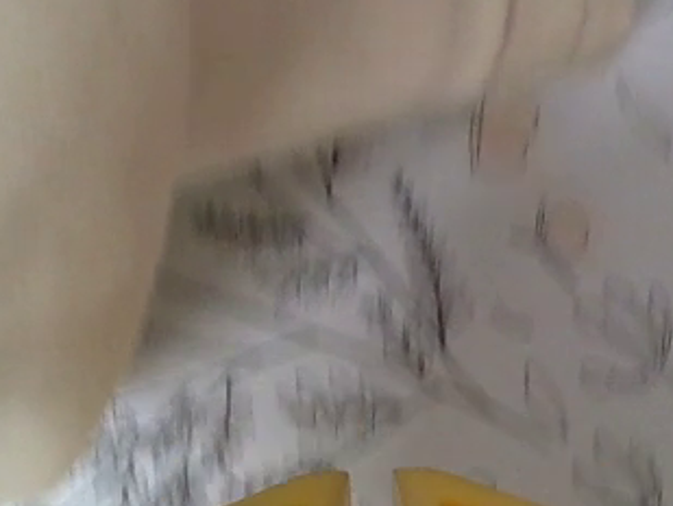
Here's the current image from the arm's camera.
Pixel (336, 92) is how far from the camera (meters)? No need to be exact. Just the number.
0.12
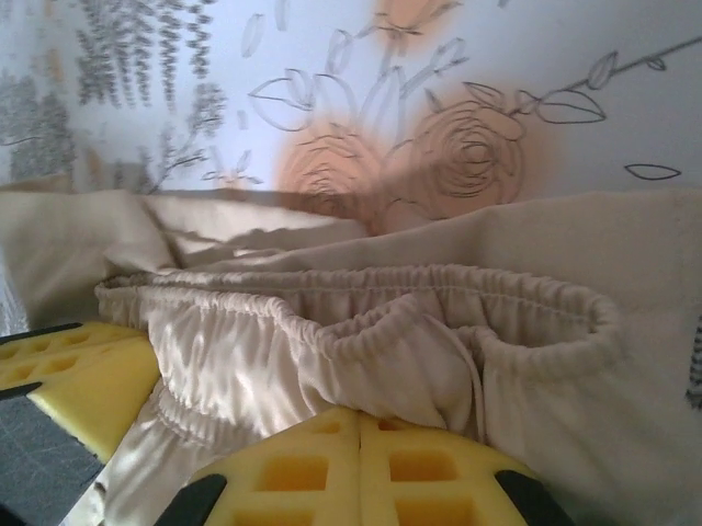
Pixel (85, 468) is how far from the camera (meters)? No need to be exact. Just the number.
0.14
